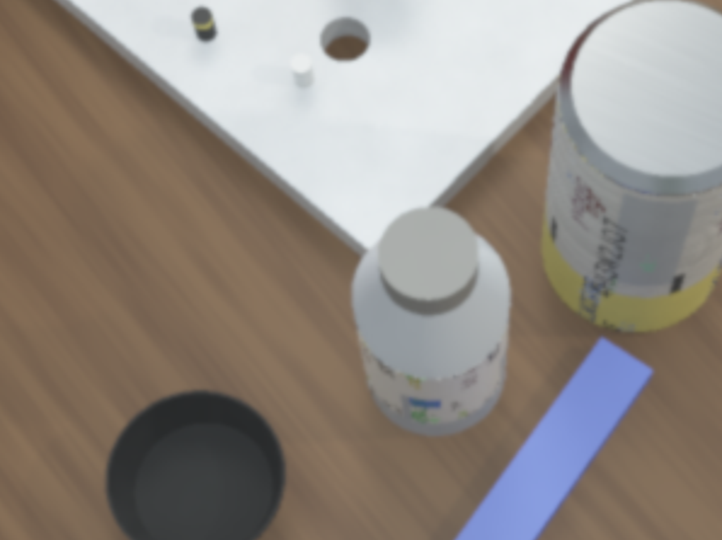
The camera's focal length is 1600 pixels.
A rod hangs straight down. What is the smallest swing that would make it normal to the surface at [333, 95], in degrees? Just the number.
0
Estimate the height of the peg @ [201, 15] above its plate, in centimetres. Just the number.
1.2
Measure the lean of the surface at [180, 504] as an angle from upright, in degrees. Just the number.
90
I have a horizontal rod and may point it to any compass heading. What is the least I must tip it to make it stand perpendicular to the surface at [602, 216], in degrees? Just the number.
0
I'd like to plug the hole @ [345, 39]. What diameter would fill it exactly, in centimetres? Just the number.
1.9
